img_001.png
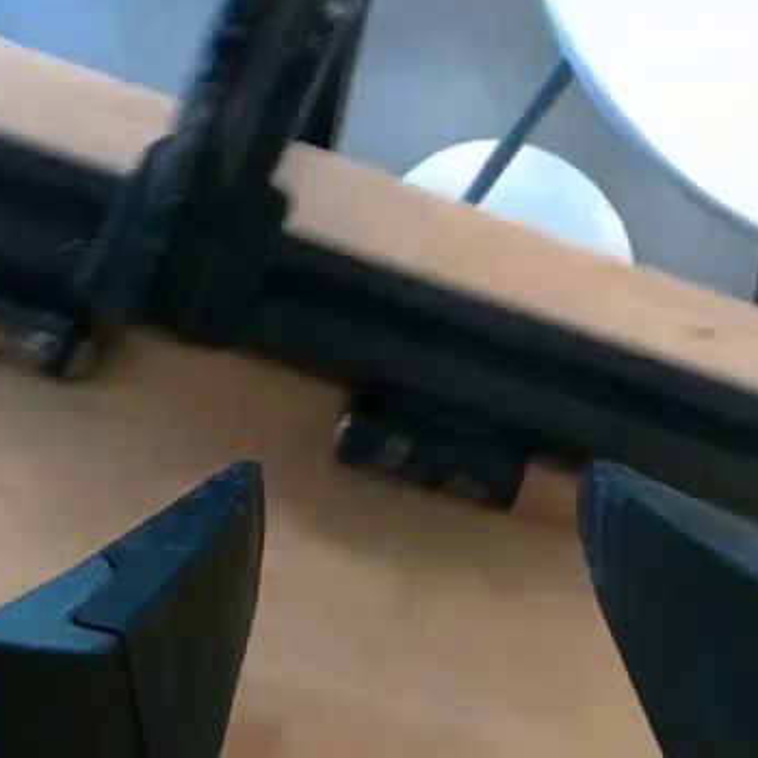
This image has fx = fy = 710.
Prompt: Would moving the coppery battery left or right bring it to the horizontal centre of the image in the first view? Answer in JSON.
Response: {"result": "right"}

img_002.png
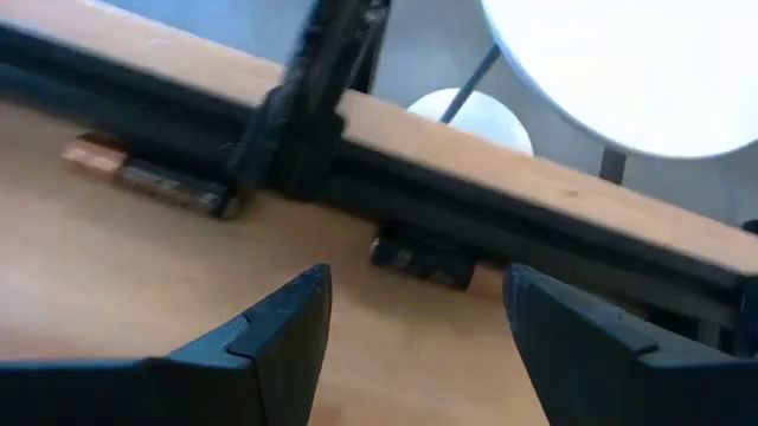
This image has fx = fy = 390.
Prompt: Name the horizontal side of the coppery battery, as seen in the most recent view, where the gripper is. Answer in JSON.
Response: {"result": "right"}

